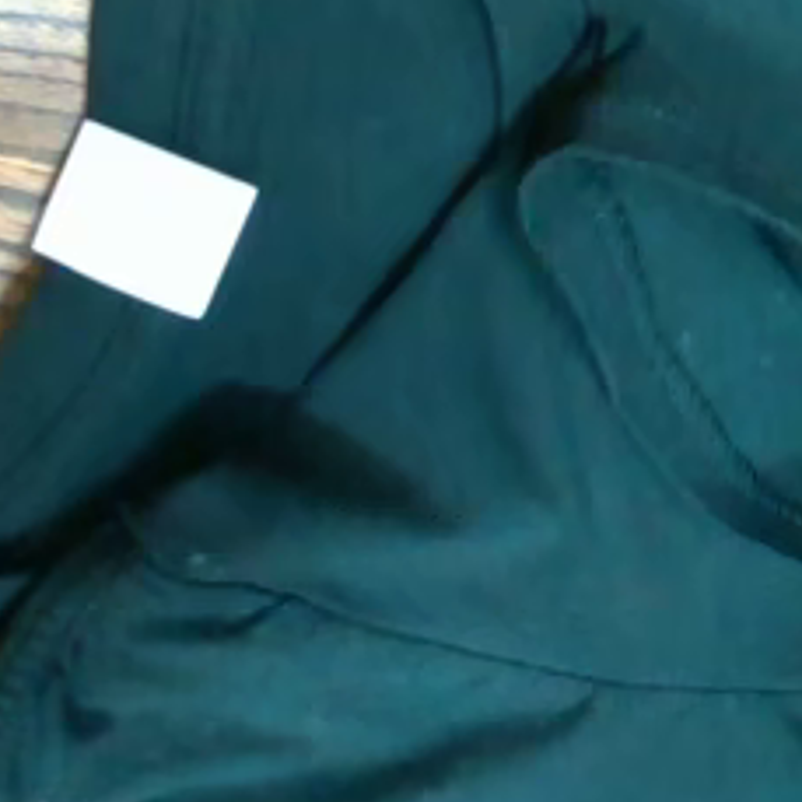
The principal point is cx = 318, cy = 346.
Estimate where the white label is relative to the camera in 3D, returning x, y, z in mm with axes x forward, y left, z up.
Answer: (216, 33, 25)
